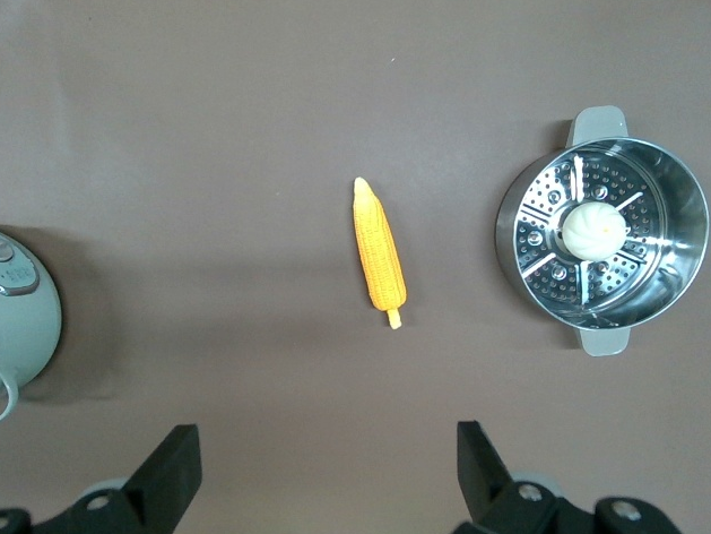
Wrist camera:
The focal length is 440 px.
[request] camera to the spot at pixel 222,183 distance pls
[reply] 60.7cm
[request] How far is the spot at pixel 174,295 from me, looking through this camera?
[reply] 63.1cm
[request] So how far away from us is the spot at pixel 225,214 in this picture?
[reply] 61.3cm
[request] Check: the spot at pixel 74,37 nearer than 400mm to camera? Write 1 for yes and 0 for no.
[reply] 0
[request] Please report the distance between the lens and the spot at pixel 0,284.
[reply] 52.8cm
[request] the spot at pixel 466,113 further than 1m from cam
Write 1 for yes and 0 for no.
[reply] 0
